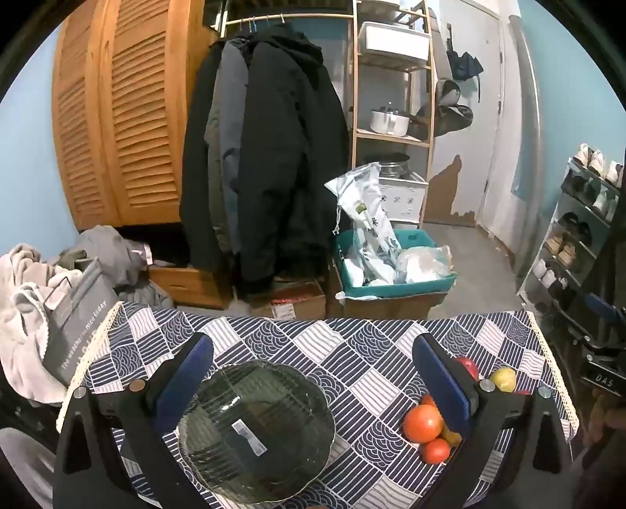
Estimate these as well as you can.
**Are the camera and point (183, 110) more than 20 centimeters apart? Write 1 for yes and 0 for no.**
1

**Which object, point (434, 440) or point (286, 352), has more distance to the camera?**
Point (286, 352).

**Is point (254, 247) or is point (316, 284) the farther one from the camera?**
Point (316, 284).

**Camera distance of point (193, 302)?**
94.4 centimeters.

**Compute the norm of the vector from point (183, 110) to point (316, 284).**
75.5 centimeters.

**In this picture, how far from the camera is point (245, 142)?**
51.5 centimeters.

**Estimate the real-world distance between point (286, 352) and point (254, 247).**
31.2 centimeters.

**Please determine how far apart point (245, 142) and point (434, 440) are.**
71.7 centimeters.

